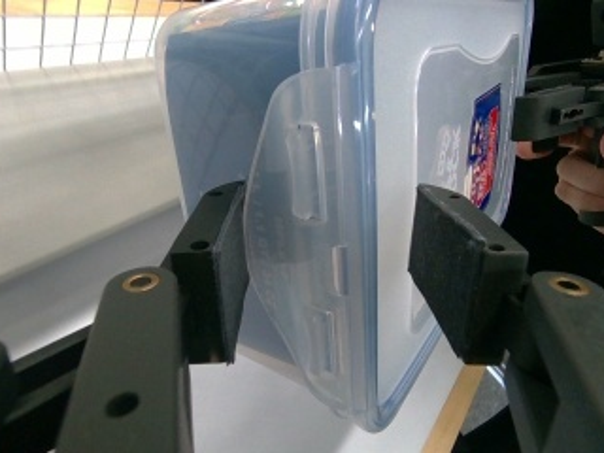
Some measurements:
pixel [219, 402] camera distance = 0.260m
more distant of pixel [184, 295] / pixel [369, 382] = Pixel [369, 382]
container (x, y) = [355, 140]
